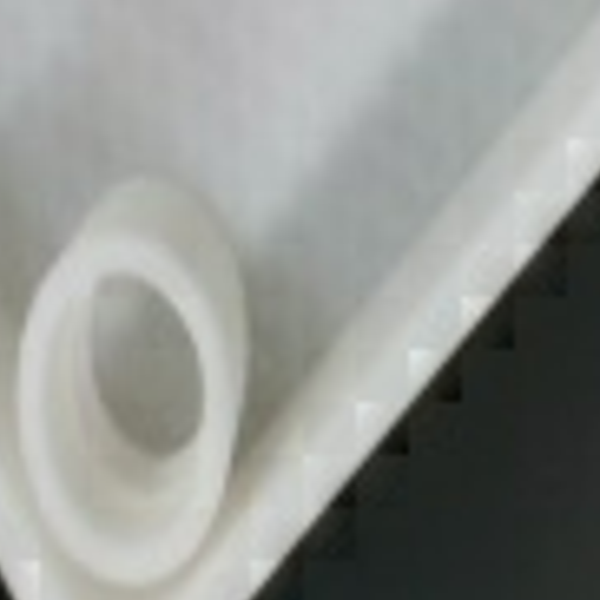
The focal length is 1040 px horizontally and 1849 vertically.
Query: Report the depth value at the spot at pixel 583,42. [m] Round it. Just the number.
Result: 0.17
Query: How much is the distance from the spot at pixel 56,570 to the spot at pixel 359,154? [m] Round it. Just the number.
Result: 0.06
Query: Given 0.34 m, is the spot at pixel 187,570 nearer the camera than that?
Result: Yep
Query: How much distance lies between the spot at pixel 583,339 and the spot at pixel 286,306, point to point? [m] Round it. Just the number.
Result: 0.06
